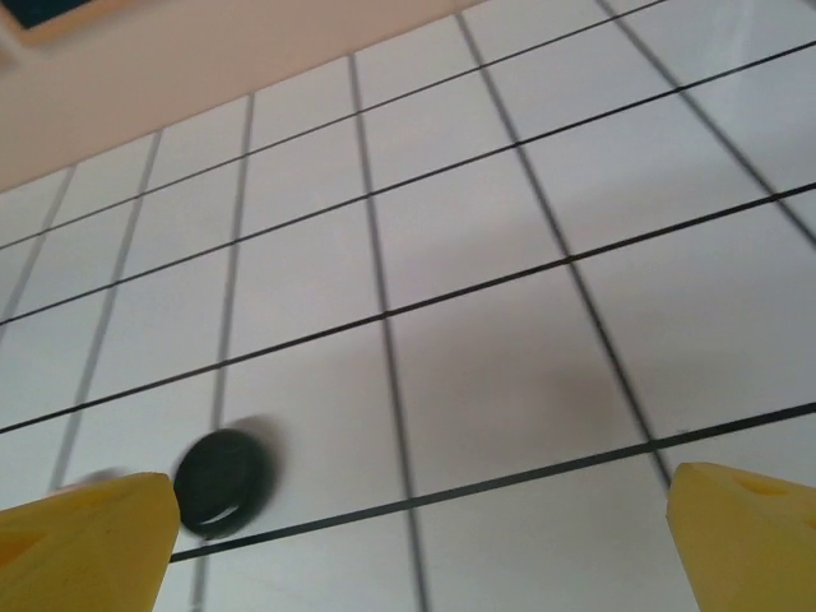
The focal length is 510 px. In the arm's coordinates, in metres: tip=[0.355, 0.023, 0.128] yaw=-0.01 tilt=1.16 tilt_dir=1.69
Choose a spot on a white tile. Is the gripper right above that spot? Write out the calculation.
White tile: pixel (706, 305)
Spot straight below the gripper: (514, 600)
Offset right in the picture ≈ 0.101 m
Offset up in the picture ≈ 0.107 m
Picture right, in the arm's axes = (cos(yaw), sin(yaw)) = (cos(-0.01), sin(-0.01)) = (1.000, -0.010)
Picture up, in the arm's axes = (-sin(yaw), cos(yaw)) = (0.010, 1.000)
Move = offset right × picture right + offset up × picture up = 0.101 × (1.000, -0.010) + 0.107 × (0.010, 1.000) = (0.102, 0.106) m
Goal = tip + move = (0.355, 0.023) + (0.102, 0.106) = (0.457, 0.129) m
Distance to move = √(0.102² + 0.106²) = 0.147 m
Lined up (within 0.02 m)? 0.147 ≥ 0.02, so no
